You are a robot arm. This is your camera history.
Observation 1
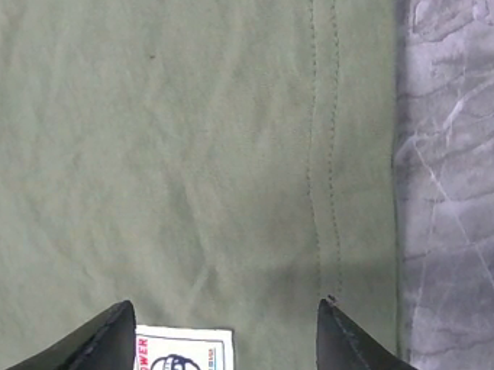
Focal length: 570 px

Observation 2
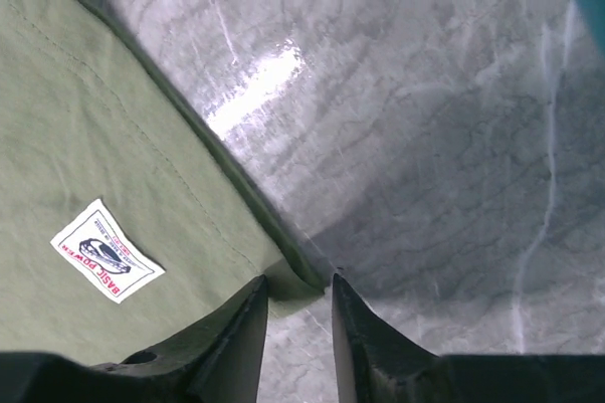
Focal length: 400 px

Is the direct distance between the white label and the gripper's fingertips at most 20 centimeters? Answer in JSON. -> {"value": true}
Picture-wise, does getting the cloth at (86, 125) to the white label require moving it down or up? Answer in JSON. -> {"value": "down"}
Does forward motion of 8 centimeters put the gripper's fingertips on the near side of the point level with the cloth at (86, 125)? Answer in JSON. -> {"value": false}
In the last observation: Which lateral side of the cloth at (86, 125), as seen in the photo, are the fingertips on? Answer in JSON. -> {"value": "right"}
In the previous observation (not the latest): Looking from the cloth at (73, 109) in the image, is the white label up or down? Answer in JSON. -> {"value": "down"}
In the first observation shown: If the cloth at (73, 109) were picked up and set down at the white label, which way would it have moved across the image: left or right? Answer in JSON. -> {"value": "right"}
